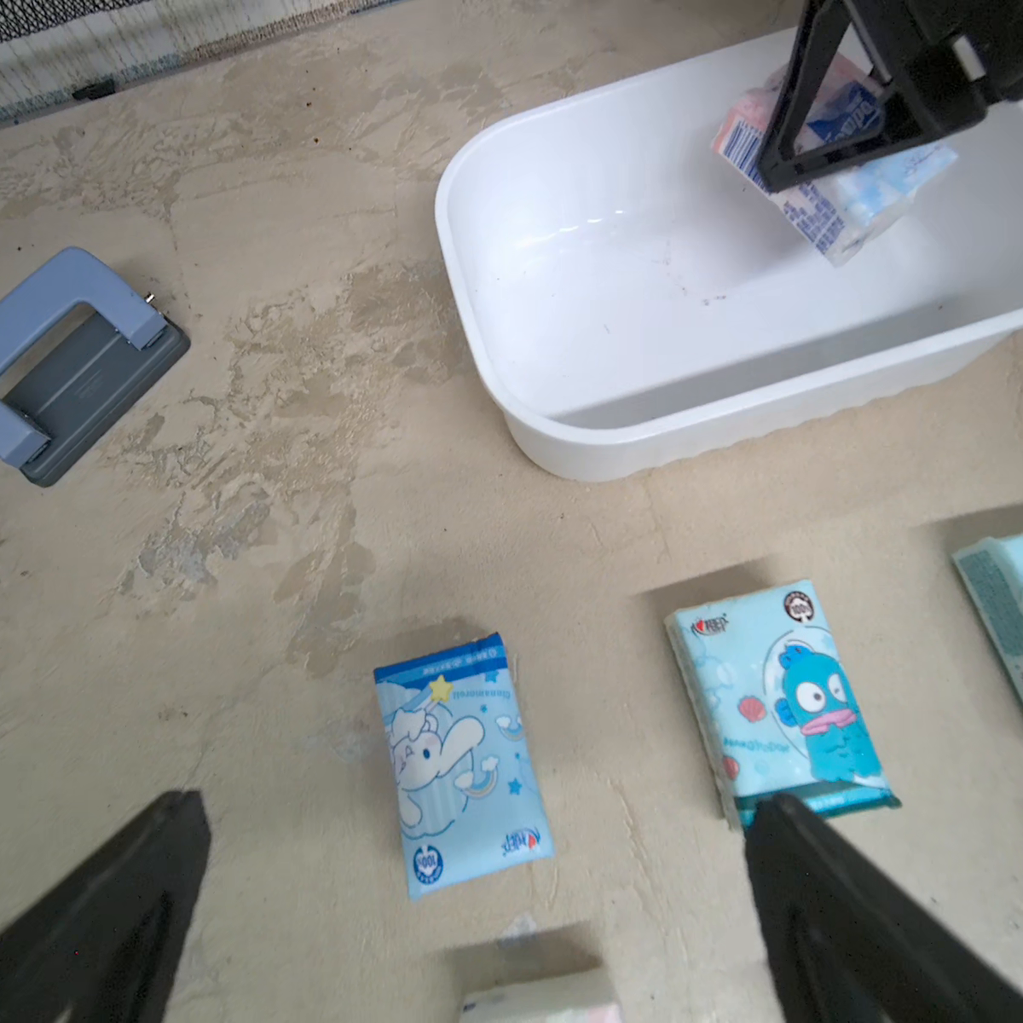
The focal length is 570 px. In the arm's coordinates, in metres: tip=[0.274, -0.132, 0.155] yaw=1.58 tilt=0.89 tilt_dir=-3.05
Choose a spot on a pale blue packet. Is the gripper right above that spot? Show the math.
Pale blue packet: pixel (462, 772)
Going straight down, the gripper lands at: (514, 793)
Gap right in the image ≈ -0.017 m
Gap up in the image ≈ 0.006 m
Image right, in the arm's axes = (cos(yaw), sin(yaw)) = (cos(1.58), sin(1.58)) = (-0.009, 1.000)
Image up, in the arm's axes = (-sin(yaw), cos(yaw)) = (-1.000, -0.009)
Move = gap right × image right + gap up × image up = -0.017 × (-0.009, 1.000) + 0.006 × (-1.000, -0.009) = (-0.006, -0.017) m
Goal = tip + move = (0.274, -0.132) + (-0.006, -0.017) = (0.268, -0.149) m
Length of the move = √((-0.006)² + (-0.017)²) = 0.018 m
Lined up (within 0.02 m)? 0.018 < 0.02, so yes
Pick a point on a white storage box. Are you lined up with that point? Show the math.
White storage box: pixel (663, 434)
Going straight down, the gripper lands at: (514, 793)
Gap right in the image ≈ 0.057 m
Gap up in the image ≈ 0.106 m
Image right, in the arm's axes = (cos(yaw), sin(yaw)) = (cos(1.58), sin(1.58)) = (-0.009, 1.000)
Image up, in the arm's axes = (-sin(yaw), cos(yaw)) = (-1.000, -0.009)
Move = gap right × image right + gap up × image up = 0.057 × (-0.009, 1.000) + 0.106 × (-1.000, -0.009) = (-0.107, 0.056) m
Goal = tip + move = (0.274, -0.132) + (-0.107, 0.056) = (0.167, -0.076) m
Length of the move = √((-0.107)² + 0.056²) = 0.121 m
Lined up (within 0.02 m)? 0.121 ≥ 0.02, so no
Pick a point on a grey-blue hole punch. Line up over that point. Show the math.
Grey-blue hole punch: pixel (59, 363)
Going straight down, the gripper lands at: (514, 793)
Gap right in the image ≈ -0.236 m
Gap up in the image ≈ 0.190 m
Image right, in the arm's axes = (cos(yaw), sin(yaw)) = (cos(1.58), sin(1.58)) = (-0.009, 1.000)
Image up, in the arm's axes = (-sin(yaw), cos(yaw)) = (-1.000, -0.009)
Move = gap right × image right + gap up × image up = -0.236 × (-0.009, 1.000) + 0.190 × (-1.000, -0.009) = (-0.188, -0.238) m
Goal = tip + move = (0.274, -0.132) + (-0.188, -0.238) = (0.086, -0.370) m
Length of the move = √((-0.188)² + (-0.238)²) = 0.303 m
Already lined up (within 0.02 m)? 0.303 ≥ 0.02, so no
